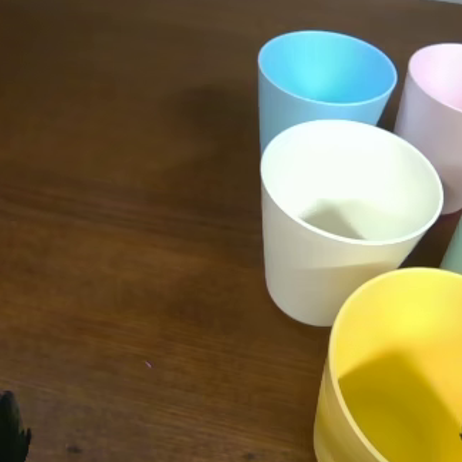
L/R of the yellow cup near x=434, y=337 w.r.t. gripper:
right
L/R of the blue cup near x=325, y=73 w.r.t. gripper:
right
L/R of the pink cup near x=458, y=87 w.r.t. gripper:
right
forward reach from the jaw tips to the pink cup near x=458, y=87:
0.231 m
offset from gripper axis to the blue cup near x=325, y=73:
0.047 m right, 0.045 m up
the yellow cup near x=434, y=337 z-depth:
0.184 m
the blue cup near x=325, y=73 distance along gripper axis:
0.234 m
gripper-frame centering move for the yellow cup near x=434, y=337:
0.074 m right, 0.040 m down
